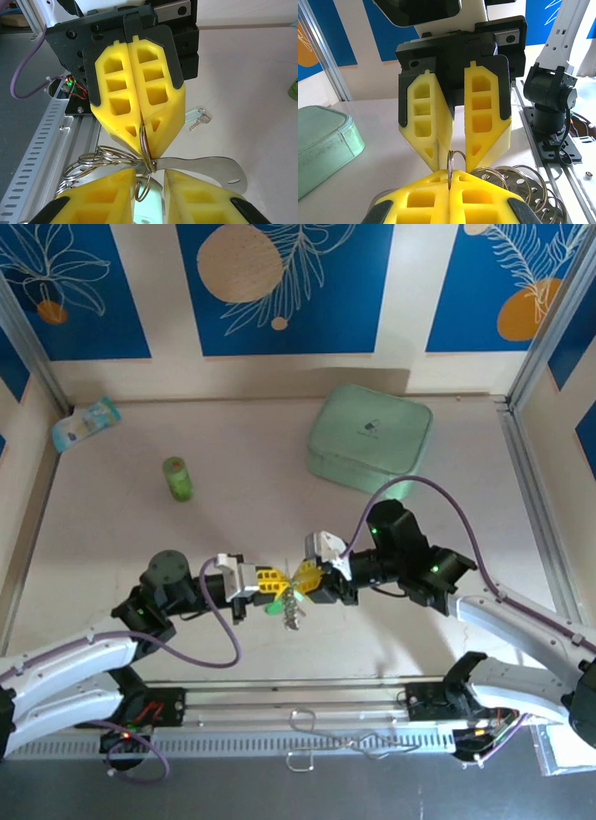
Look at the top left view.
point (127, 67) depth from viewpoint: 97 mm
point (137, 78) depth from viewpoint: 95 mm
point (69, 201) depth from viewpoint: 61 mm
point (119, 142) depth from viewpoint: 97 mm
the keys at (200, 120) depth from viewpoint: 361 mm
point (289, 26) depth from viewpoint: 594 mm
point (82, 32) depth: 113 mm
